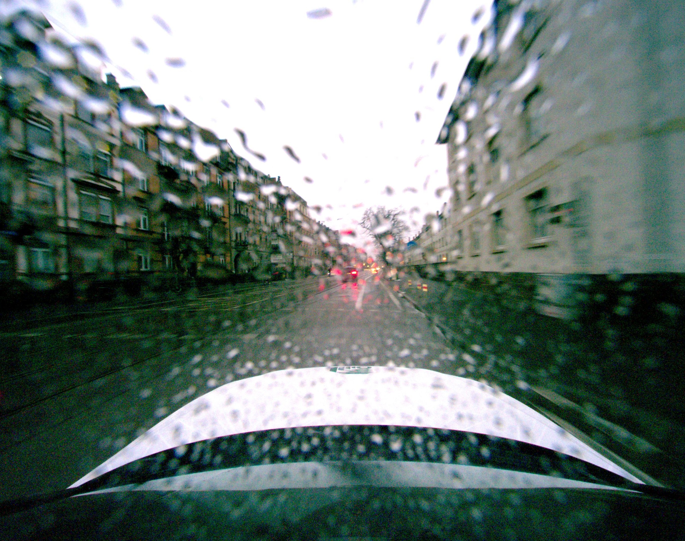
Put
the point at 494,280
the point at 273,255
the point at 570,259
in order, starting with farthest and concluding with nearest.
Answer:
1. the point at 273,255
2. the point at 494,280
3. the point at 570,259

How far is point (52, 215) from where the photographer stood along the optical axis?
55.6 feet

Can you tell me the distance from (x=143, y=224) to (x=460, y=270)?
27304mm

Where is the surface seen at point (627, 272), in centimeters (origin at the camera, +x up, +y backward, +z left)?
(-7, -548, -600)

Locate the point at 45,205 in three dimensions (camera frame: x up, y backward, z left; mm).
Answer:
(4125, -16748, 19752)

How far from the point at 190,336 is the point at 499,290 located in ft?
35.7

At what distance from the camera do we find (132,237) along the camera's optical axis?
22.1 metres

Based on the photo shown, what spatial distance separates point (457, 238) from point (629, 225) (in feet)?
35.9

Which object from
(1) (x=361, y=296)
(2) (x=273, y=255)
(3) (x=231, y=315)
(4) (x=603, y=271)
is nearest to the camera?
(4) (x=603, y=271)

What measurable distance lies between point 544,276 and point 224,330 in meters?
8.65

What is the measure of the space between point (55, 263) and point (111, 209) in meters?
5.54

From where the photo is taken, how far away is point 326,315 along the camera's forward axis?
331 inches

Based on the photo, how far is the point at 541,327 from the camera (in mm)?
5810

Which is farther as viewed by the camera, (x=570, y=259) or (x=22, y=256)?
(x=22, y=256)

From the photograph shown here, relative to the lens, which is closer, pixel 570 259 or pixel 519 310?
pixel 570 259

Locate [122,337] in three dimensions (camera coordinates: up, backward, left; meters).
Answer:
(-1.71, -6.45, 5.67)

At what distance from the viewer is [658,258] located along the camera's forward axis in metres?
5.18

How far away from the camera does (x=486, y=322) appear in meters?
6.70

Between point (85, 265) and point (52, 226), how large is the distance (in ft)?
9.99

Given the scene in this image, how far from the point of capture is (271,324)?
23.7 feet

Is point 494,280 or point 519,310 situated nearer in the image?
point 519,310

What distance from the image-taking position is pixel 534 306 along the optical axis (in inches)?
310

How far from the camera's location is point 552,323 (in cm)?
596
